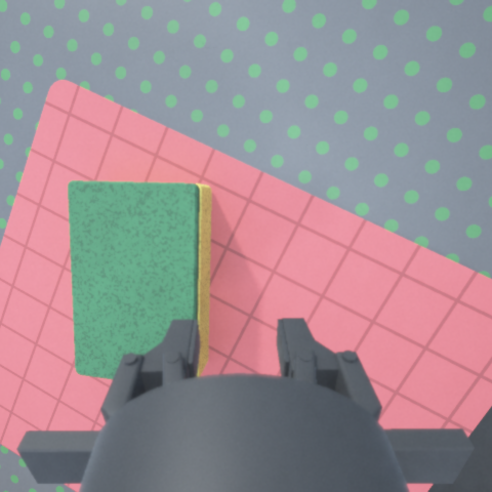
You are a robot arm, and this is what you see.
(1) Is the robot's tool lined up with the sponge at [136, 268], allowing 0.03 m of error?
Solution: No
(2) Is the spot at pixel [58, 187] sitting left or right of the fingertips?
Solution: left
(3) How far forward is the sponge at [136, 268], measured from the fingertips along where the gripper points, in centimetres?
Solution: 3.4
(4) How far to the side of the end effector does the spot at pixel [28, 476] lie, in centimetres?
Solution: left by 14.9
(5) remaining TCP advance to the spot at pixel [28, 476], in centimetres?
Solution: 2.0
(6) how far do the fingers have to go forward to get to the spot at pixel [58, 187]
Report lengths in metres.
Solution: 0.089
